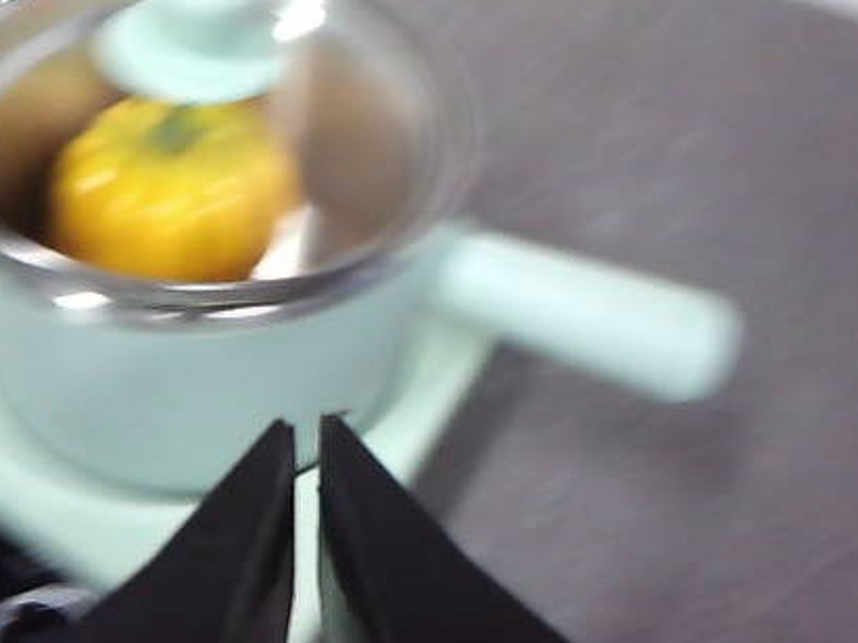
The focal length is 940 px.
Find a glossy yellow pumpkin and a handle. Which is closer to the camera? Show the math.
Glossy yellow pumpkin: pixel (168, 191), depth ≈ 30.2 cm
Handle: pixel (658, 337), depth ≈ 25.6 cm
Depths: 25.6 < 30.2
Closer to the camera: handle
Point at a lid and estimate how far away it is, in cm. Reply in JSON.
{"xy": [84, 80], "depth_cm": 32.6}
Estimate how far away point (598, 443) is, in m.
0.37
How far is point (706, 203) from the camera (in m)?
0.47
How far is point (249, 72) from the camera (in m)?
0.25
